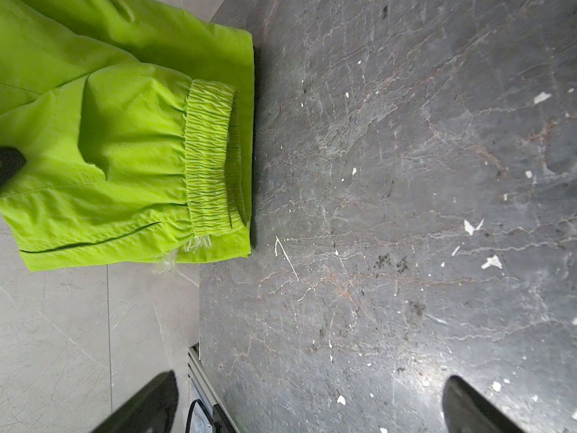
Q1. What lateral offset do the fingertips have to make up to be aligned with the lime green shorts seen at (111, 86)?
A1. Left: 0.193 metres

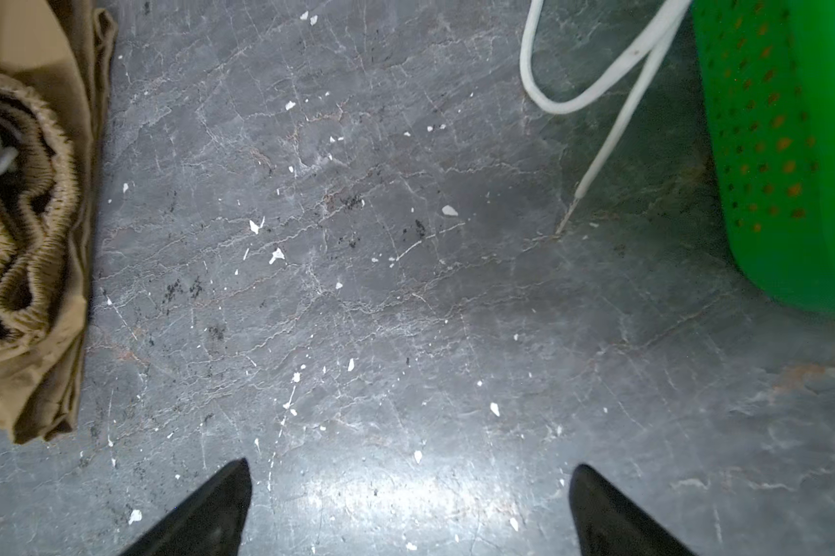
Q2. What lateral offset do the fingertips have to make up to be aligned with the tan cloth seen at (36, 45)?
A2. Left: 0.256 metres

